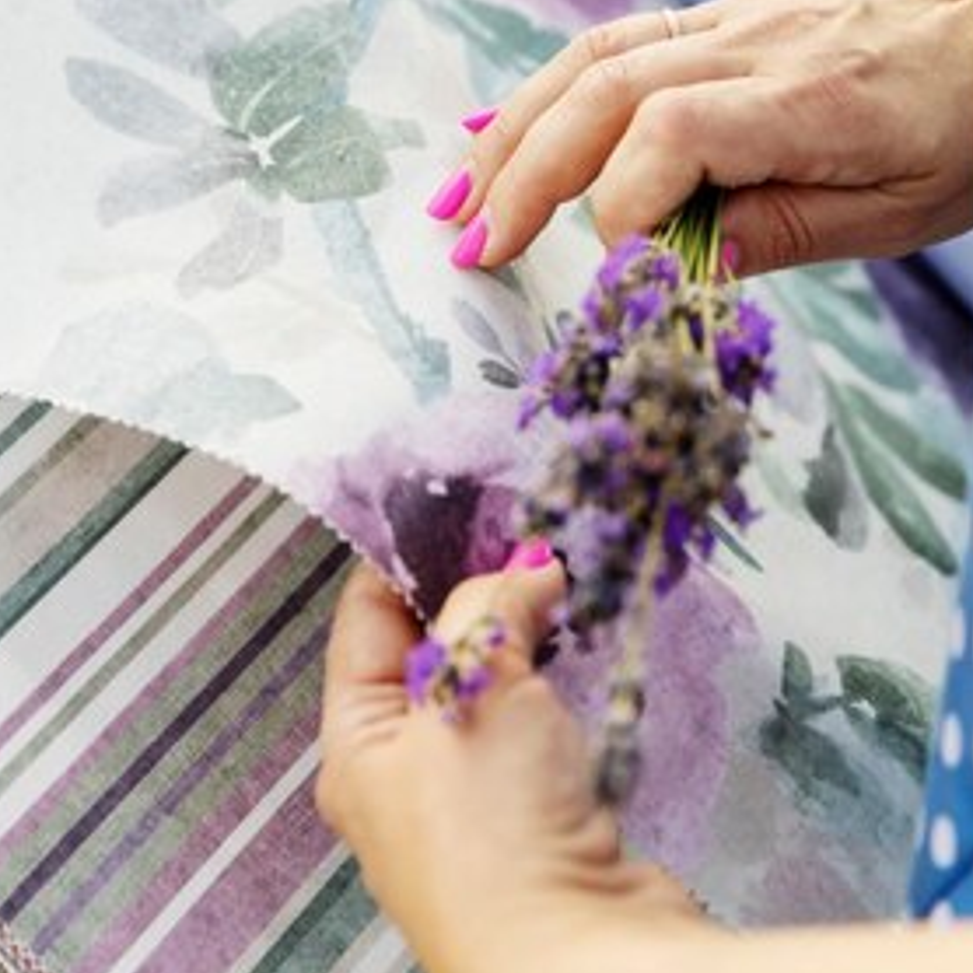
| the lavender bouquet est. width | 6.2 centimetres |
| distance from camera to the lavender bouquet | 111.3 centimetres |
